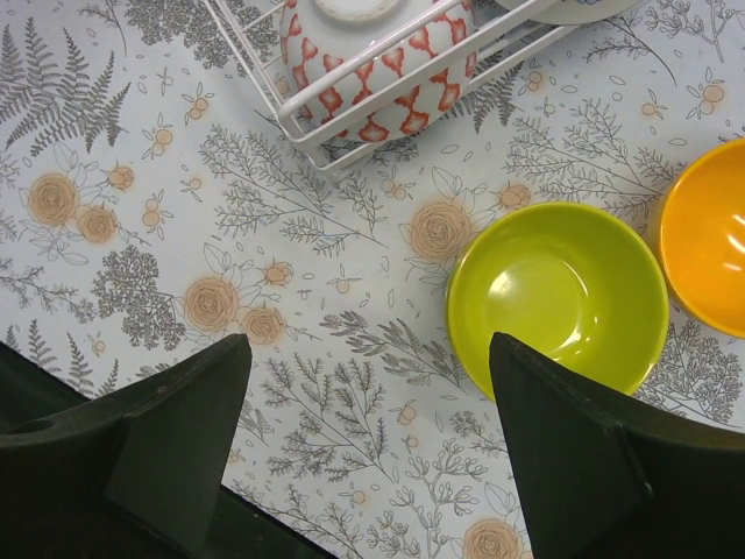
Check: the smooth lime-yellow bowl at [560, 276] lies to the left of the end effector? No.
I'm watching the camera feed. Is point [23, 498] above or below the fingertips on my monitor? Point [23, 498] appears below the fingertips in the photo.
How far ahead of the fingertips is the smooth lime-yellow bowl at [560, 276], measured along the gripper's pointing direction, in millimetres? I'd say 100 millimetres.
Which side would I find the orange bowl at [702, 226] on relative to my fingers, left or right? Right!
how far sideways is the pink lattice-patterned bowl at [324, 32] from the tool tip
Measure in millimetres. 23 millimetres to the left or so.
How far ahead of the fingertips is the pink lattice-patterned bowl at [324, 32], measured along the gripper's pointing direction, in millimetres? 156 millimetres ahead.
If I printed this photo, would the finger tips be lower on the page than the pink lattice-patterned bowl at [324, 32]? Yes.
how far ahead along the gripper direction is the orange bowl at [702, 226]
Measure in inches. 5.2 inches in the pointing direction.
